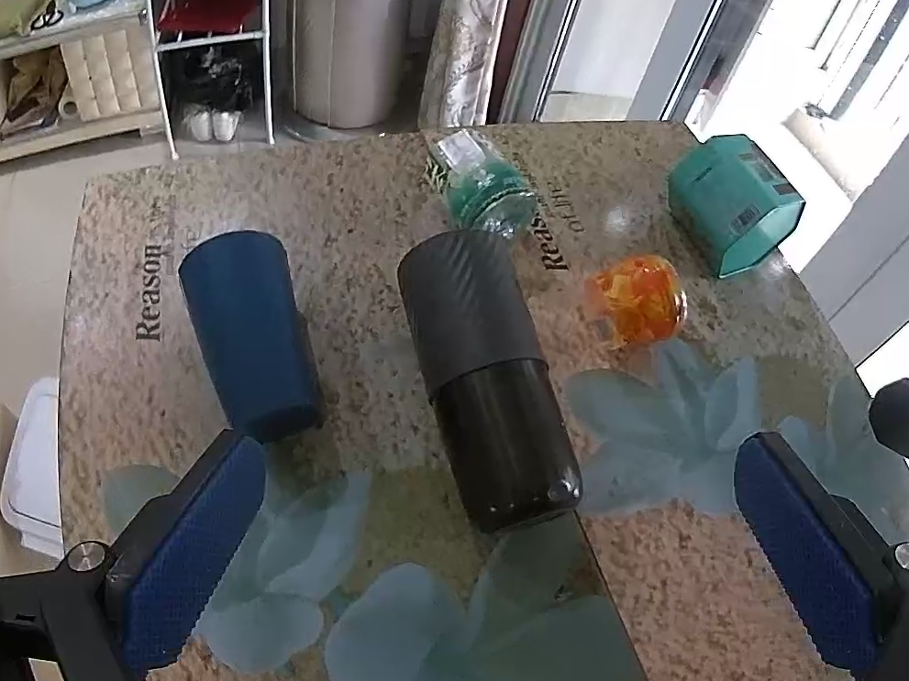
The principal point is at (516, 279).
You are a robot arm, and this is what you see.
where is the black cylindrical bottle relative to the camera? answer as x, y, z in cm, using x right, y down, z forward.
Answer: (-1.0, 5.6, 29.7)
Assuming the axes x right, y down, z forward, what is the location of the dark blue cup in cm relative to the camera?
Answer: (-14.2, 3.3, 28.8)
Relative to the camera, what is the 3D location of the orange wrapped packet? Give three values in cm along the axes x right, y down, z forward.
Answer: (8.6, 1.9, 37.3)
